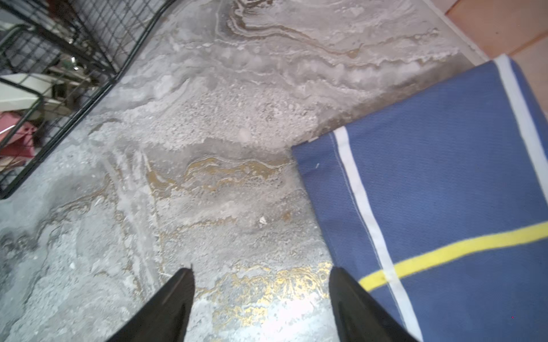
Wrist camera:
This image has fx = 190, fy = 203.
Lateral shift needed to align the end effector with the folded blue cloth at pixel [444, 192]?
For the folded blue cloth at pixel [444, 192]: 12.7 cm right.

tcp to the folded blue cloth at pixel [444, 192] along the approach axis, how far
That'd be 5.4 cm.

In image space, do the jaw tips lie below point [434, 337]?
No.

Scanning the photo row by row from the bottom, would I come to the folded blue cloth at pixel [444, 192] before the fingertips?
No.

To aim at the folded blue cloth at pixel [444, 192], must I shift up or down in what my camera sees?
In the picture, up.

